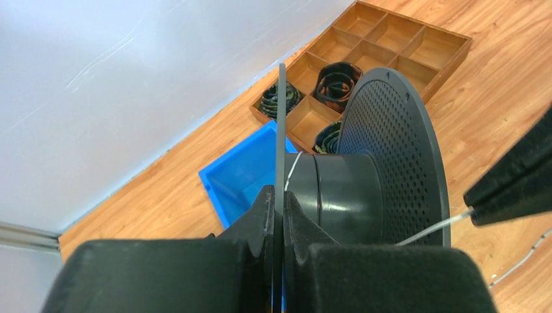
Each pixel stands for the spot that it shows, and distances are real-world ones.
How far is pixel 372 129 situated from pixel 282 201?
10.1 centimetres

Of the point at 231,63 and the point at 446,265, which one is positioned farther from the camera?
the point at 231,63

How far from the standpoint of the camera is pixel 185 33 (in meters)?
0.52

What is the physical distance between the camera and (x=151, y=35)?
0.49 m

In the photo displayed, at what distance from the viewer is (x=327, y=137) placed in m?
0.49

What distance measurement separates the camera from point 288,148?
0.43 m

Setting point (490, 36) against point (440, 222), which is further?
point (490, 36)

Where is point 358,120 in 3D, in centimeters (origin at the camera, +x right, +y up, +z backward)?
(6.0, 3.0, -21.6)

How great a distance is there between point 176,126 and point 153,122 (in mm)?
52

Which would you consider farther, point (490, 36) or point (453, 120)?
point (490, 36)

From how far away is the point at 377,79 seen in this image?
182 mm

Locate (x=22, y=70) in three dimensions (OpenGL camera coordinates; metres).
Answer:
(-0.392, 0.135, -0.421)

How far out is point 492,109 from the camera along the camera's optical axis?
47.7 cm

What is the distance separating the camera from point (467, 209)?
1.381 feet

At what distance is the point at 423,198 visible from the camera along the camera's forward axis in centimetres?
12.5

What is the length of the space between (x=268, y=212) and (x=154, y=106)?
554mm

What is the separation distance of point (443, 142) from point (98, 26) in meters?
0.59

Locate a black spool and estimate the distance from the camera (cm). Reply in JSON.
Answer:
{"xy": [390, 150], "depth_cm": 15.9}
